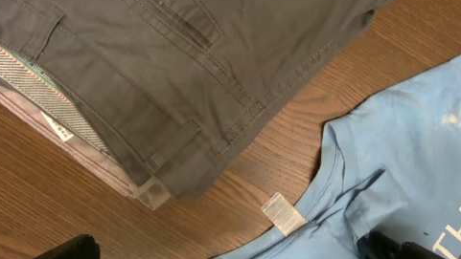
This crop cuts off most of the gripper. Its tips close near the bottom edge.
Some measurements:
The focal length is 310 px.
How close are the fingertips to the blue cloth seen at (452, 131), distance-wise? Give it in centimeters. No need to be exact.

~34 centimetres

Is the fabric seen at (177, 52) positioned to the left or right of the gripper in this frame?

Left

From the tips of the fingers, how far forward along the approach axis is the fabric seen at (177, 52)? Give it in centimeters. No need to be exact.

~19 centimetres

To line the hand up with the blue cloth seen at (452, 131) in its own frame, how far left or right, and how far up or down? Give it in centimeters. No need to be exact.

Right by 22 centimetres and down by 7 centimetres

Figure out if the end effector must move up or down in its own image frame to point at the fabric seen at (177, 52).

Up

